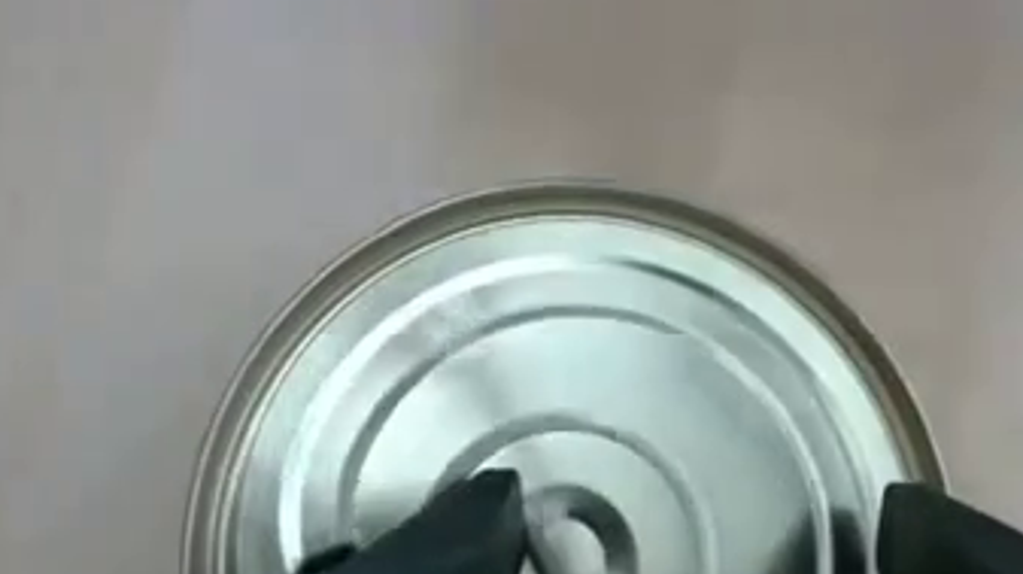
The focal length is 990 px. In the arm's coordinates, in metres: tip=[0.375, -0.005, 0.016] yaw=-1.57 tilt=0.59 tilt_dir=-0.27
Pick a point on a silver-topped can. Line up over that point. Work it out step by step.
Silver-topped can: pixel (566, 529)
Spot straight below the gripper: (686, 531)
Gap right in the image: about -0.013 m
Gap up in the image: about 0.000 m
Image right, in the arm's axes = (cos(yaw), sin(yaw)) = (cos(-1.57), sin(-1.57)) = (0.001, -1.000)
Image up, in the arm's axes = (-sin(yaw), cos(yaw)) = (1.000, 0.001)
Move = gap right * image right + gap up * image up = -0.013 * (0.001, -1.000) + 0.000 * (1.000, 0.001) = (0.000, 0.013) m
Target = tip + move = (0.375, -0.005) + (0.000, 0.013) = (0.375, 0.008) m
Length of the move = sqrt(0.000^2 + 0.013^2) = 0.013 m
Lined up before moving (within 0.02 m)? 0.013 < 0.02, so yes
